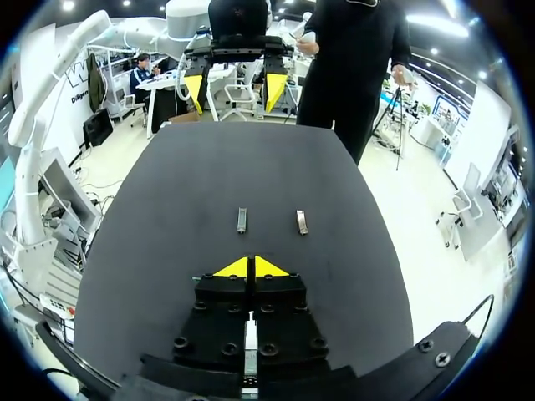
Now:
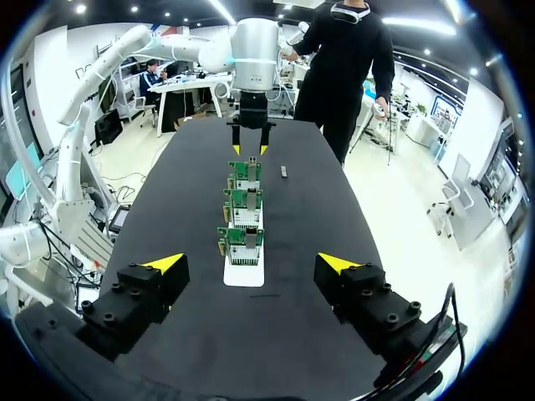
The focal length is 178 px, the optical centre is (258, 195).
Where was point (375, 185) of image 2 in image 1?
[385, 194]
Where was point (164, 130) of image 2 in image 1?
[154, 131]
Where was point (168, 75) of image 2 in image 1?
[161, 71]
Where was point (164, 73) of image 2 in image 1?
[156, 68]
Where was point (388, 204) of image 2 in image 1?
[398, 216]
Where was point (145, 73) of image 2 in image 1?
[135, 70]
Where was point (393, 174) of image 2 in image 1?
[402, 180]
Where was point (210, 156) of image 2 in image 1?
[183, 189]
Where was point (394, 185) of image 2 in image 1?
[403, 193]
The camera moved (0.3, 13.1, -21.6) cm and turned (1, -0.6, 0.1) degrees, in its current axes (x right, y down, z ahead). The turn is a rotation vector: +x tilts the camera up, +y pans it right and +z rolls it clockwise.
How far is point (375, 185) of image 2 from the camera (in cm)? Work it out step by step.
In image 1: (385, 194)
Lens distortion: too large to triangulate
Depth: about 172.2 cm
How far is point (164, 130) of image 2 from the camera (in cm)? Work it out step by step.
In image 1: (154, 131)
Lens distortion: too large to triangulate
Depth: about 232.2 cm
